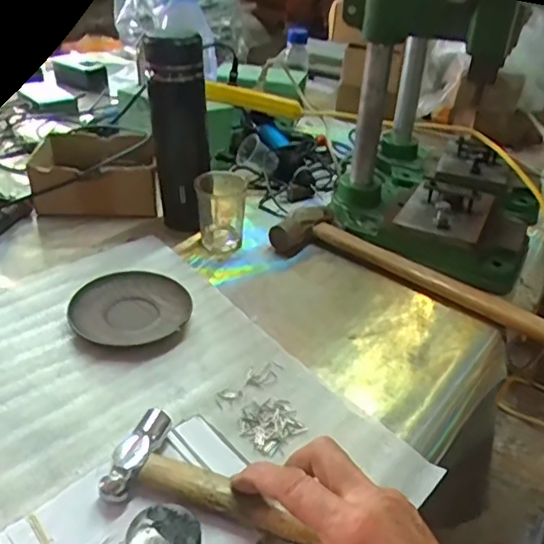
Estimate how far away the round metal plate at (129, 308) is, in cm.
56.6
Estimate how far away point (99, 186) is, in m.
0.728
